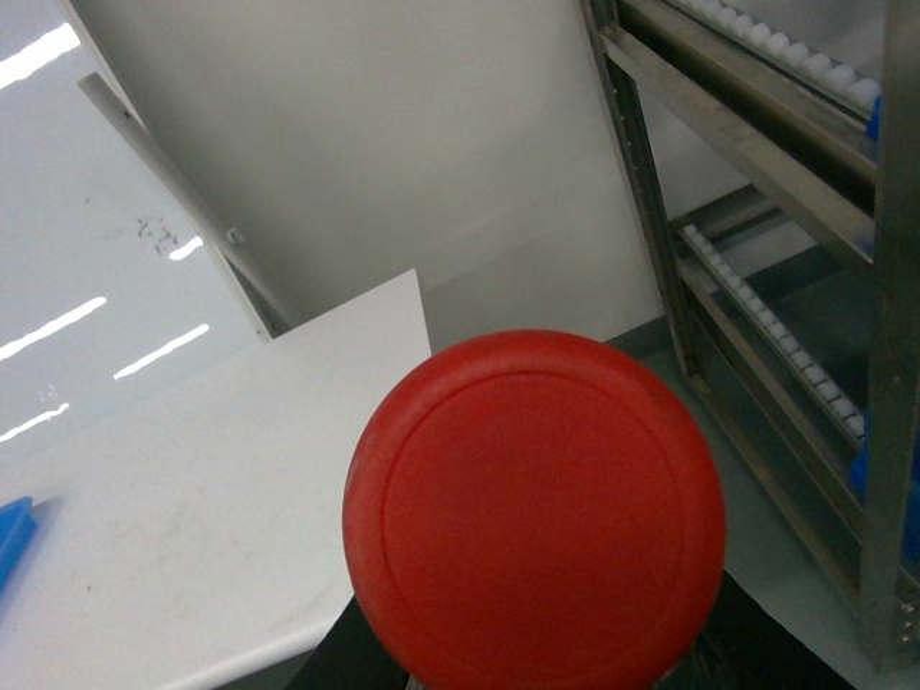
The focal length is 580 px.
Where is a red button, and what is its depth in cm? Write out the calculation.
Pixel: (536, 503)
Opposite edges: (342, 510), (725, 510)
Size in pixels = 725 - 342 = 383 px
Physical size ≈ 4.3 cm
Depth = focal length × physical size / size in pixels = 580 × 4.3 / 383 = 6.5 cm
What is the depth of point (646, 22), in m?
0.80
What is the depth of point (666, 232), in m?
1.06
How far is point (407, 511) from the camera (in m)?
0.06
